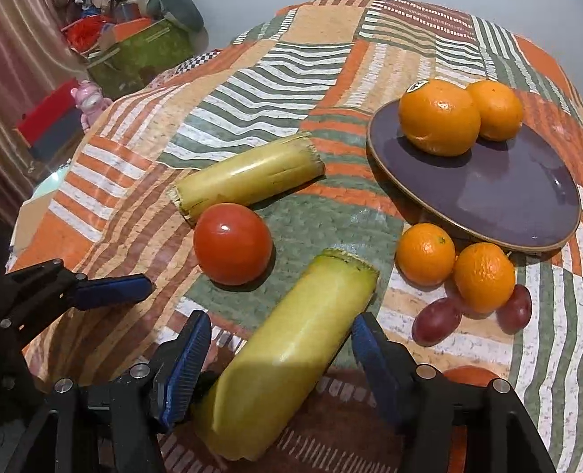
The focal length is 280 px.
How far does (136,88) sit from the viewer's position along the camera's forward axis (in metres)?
1.069

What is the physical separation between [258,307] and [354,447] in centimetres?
9.0

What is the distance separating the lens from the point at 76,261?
19.3 centimetres

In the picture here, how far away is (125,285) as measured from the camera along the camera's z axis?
0.480 ft

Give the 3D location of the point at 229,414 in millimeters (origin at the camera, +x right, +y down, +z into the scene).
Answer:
(-23, 68, 88)

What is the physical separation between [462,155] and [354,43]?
0.819ft

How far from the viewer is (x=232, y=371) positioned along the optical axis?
100 mm

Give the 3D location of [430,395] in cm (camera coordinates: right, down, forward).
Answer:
(4.0, 4.4, 6.1)

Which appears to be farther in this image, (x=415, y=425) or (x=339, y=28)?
(x=339, y=28)

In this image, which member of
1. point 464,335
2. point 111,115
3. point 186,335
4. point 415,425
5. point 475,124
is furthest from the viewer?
point 111,115

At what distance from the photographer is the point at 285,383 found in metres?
0.096

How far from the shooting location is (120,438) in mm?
43

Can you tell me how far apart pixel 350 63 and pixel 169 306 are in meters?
0.343

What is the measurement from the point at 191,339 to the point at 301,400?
51 millimetres

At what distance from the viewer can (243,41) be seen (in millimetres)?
380

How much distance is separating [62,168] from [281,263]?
77.9 cm

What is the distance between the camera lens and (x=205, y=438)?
3.35 inches

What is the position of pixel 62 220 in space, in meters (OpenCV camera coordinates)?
(-0.231, -0.020, 0.209)

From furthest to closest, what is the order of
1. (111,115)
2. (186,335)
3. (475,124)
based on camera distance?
(111,115) → (475,124) → (186,335)

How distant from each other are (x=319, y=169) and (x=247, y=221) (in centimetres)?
7.3

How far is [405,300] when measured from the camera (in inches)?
5.30

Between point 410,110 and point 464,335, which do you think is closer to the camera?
point 464,335

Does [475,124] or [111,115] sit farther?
[111,115]
